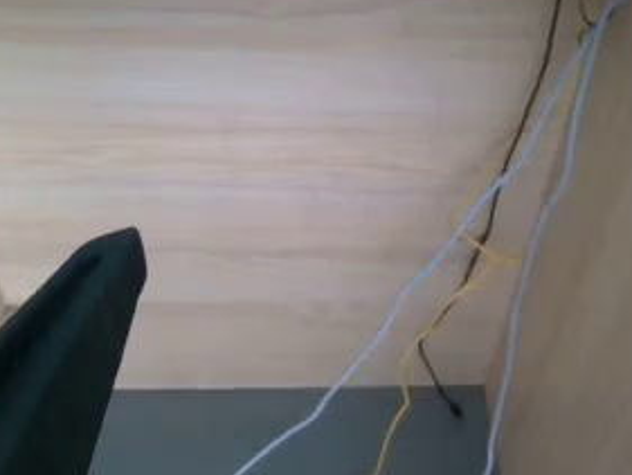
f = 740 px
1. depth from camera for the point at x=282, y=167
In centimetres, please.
Around 92.1 centimetres.
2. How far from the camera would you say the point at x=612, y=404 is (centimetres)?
It's roughly 74.3 centimetres from the lens.
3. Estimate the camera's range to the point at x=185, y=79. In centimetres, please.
About 84.0 centimetres.
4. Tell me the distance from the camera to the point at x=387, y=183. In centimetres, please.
93.7 centimetres or so.
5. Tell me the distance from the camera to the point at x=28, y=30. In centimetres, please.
It's roughly 80.1 centimetres from the lens.
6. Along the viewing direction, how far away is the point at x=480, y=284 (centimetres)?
I'd estimate 106.1 centimetres.
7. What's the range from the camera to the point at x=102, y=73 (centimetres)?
Approximately 83.5 centimetres.
